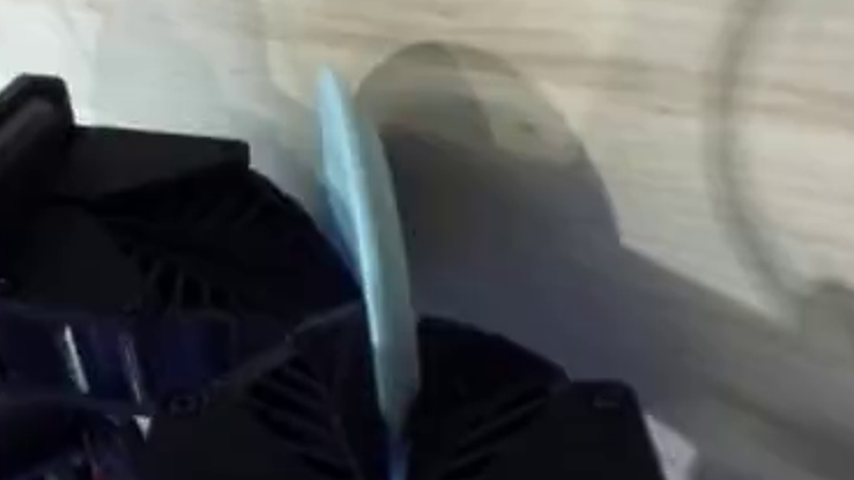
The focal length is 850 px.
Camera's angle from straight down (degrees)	52
